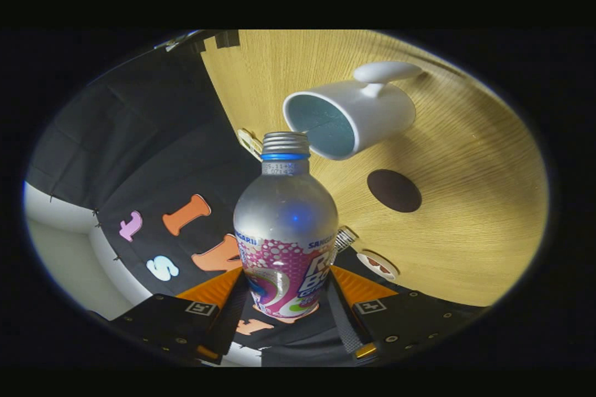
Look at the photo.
Camera distance of the silvery aluminium bottle near (287,210)? Roughly is fine.
Its depth is about 3 in.
is the silvery aluminium bottle near (287,210) thinner than 5.6 in across
True or false?
true
